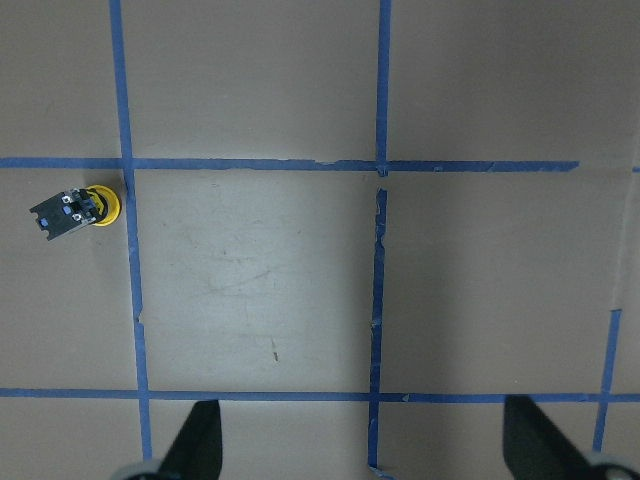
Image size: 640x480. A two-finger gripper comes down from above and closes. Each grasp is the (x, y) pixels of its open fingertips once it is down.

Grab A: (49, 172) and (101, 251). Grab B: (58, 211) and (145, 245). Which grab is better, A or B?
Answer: A

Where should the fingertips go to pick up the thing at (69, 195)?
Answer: [[61, 187], [91, 235]]

